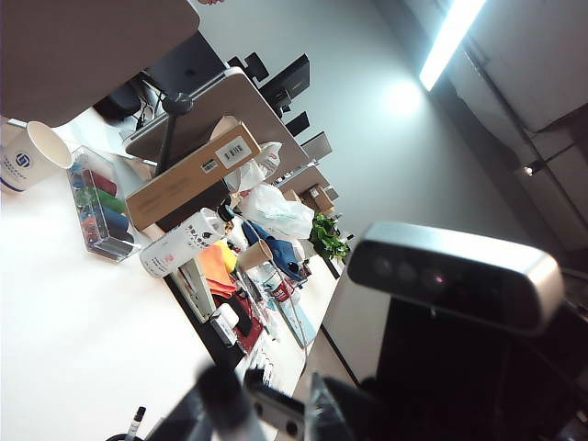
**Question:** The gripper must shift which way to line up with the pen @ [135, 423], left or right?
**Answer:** Should be left.

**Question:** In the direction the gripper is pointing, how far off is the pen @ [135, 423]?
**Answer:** 18.4 cm more.

